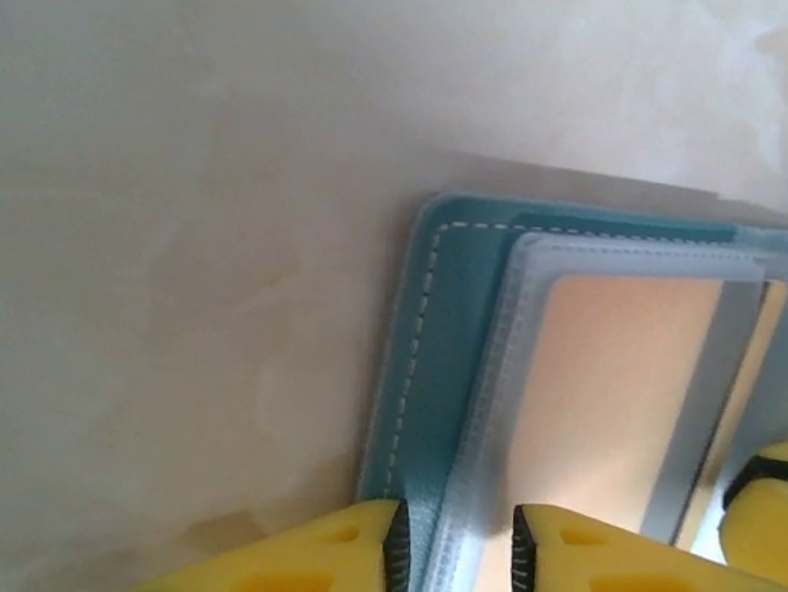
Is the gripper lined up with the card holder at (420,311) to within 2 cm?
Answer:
No
